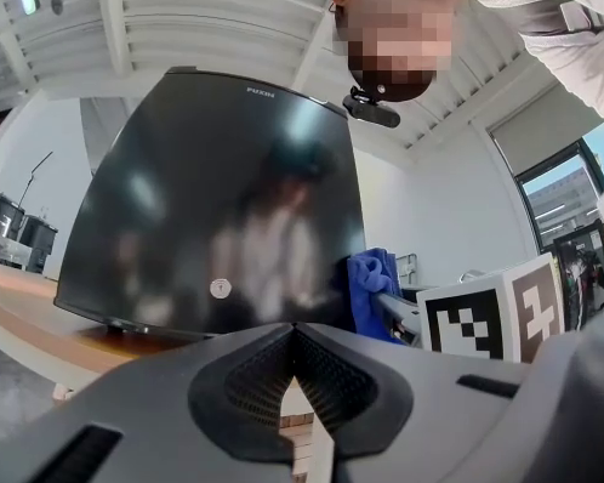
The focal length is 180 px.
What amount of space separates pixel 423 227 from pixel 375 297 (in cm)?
260.4

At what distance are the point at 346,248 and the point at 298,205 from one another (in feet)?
0.314

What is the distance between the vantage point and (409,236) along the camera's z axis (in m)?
2.486

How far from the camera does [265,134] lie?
10.58 inches

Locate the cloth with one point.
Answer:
(370, 285)

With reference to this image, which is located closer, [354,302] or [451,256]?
[354,302]

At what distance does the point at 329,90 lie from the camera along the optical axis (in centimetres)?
172.3

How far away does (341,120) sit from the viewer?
0.359 m

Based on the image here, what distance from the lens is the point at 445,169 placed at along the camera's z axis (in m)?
1.975

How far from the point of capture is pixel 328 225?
0.273m

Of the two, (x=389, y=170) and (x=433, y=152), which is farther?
(x=389, y=170)

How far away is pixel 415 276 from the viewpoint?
2.276 metres

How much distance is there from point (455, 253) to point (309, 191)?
2.407 m

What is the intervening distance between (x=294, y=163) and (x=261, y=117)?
107 millimetres

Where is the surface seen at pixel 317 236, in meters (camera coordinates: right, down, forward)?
(0.022, -0.008, 0.261)

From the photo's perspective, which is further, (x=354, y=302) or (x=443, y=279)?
(x=443, y=279)

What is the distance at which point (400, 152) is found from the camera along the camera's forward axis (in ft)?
7.993

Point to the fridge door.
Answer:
(211,219)

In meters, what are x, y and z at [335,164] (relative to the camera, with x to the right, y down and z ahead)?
(0.061, -0.139, 0.313)
